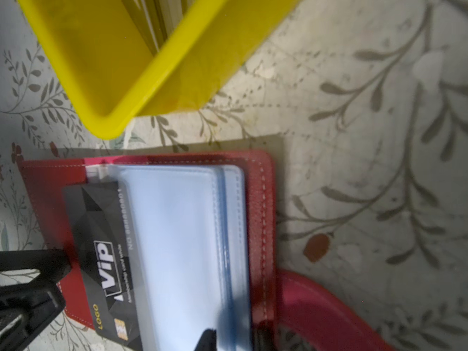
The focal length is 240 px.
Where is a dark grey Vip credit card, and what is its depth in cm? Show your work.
Location: (96, 209)
Edge pixels: (91, 183), (127, 346)
Span in the image = √((127 - 91)² + (346 - 183)²) = 167 px
Physical span ≈ 7.7 cm
Distance from the camera = focal length × physical span / span in the image = 240 × 7.7 / 167 = 11.1 cm
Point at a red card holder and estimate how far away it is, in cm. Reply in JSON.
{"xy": [51, 178], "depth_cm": 13.9}
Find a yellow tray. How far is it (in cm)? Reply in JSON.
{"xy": [96, 65], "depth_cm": 7.1}
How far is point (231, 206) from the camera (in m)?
0.085
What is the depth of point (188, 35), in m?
0.046
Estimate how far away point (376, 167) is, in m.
0.070
